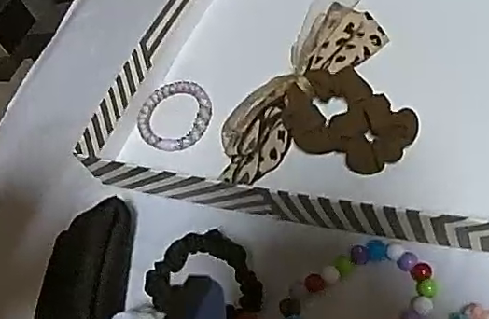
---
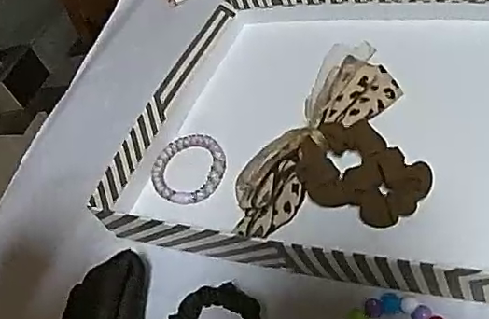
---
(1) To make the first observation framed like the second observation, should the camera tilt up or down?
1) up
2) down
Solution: 1) up
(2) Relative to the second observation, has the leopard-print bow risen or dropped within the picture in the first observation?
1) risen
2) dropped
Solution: 1) risen
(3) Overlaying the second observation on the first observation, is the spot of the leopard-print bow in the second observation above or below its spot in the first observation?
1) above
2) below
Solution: 2) below
